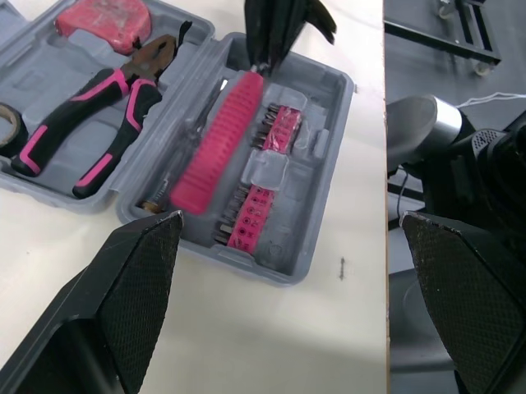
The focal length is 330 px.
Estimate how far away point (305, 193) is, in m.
0.223
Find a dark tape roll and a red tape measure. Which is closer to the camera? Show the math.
Dark tape roll: at (9, 127), depth ≈ 20.2 cm
Red tape measure: at (103, 17), depth ≈ 25.0 cm
Comparison: 20.2 < 25.0
Closer: dark tape roll
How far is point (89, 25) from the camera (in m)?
0.244
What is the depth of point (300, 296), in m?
0.196
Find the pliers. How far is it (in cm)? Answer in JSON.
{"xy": [92, 104], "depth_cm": 21.6}
